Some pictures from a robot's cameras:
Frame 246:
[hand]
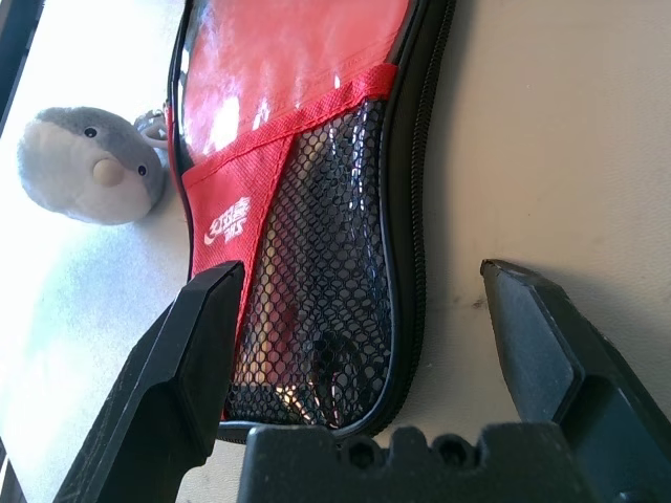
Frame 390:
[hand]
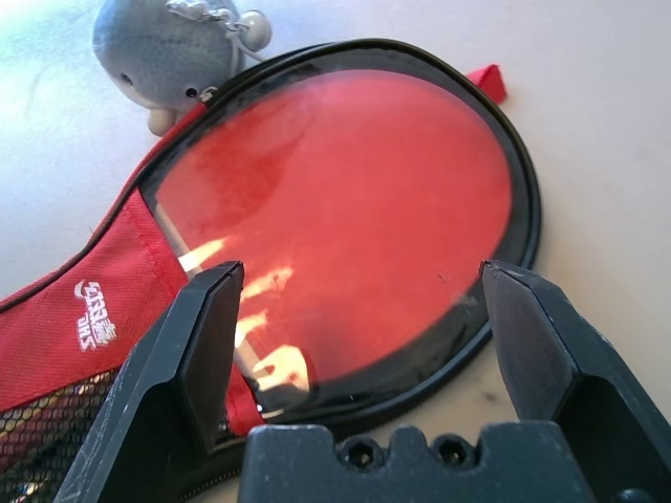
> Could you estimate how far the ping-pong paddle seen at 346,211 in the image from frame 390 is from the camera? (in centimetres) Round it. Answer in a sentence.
It's about 20 centimeters away.
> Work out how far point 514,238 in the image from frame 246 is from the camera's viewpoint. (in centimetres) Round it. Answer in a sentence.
I'd say 13 centimeters.
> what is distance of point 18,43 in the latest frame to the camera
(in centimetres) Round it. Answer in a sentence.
It's about 33 centimeters away.
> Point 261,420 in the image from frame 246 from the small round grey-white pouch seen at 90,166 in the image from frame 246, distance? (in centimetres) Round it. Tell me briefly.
Straight line: 17 centimeters.
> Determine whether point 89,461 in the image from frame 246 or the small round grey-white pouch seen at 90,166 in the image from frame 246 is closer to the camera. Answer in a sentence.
Point 89,461 in the image from frame 246 is closer.
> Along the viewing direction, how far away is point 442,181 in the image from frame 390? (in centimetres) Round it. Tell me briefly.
Estimated at 19 centimeters.
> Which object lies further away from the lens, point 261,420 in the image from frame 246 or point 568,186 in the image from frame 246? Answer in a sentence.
Point 261,420 in the image from frame 246 is further away.
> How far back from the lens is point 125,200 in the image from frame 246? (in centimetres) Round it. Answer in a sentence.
Point 125,200 in the image from frame 246 sits about 24 centimeters away.
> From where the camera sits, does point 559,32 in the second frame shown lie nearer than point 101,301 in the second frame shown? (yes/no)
No.
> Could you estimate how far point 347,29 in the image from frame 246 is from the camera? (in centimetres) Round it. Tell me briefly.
17 centimeters from the camera.
